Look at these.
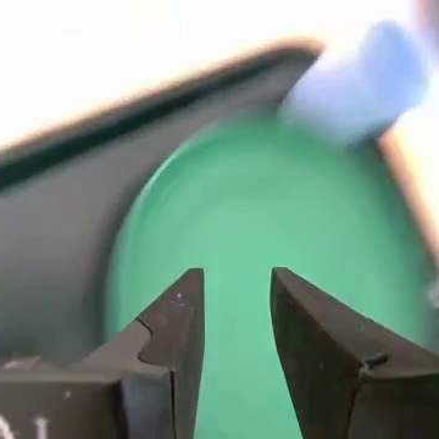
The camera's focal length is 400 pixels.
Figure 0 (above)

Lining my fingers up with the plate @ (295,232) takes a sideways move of 6 centimeters right.
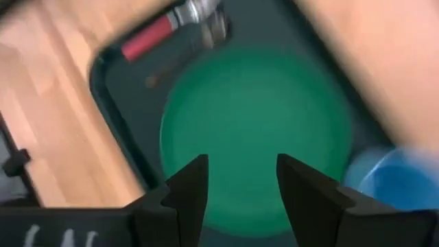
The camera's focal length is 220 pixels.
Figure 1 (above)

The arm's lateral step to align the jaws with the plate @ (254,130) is 4 centimeters right.
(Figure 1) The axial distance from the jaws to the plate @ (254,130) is 21 centimeters.
